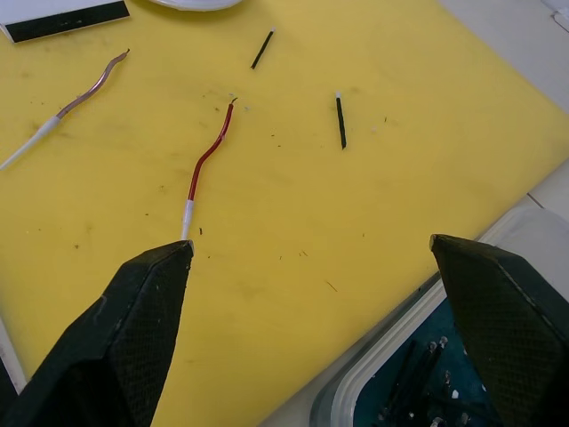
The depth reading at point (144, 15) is 273 mm.
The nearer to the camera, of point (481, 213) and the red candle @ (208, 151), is the red candle @ (208, 151).
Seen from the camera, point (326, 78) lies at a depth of 301 mm.
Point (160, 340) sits 76 mm from the camera.
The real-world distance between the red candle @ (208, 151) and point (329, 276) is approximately 112 mm.
